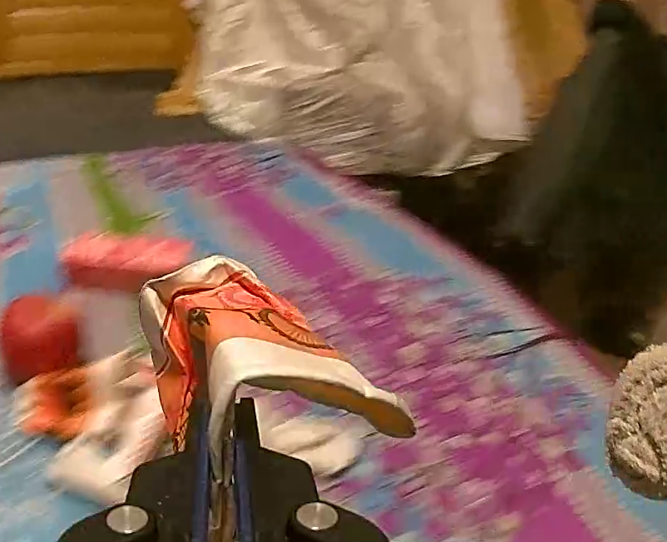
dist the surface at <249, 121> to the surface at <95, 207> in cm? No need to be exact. It comes to 55 cm.
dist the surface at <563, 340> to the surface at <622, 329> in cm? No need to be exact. It comes to 128 cm.
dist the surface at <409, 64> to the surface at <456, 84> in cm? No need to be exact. It comes to 16 cm.
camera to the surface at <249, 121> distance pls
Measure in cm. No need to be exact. Its depth is about 113 cm.
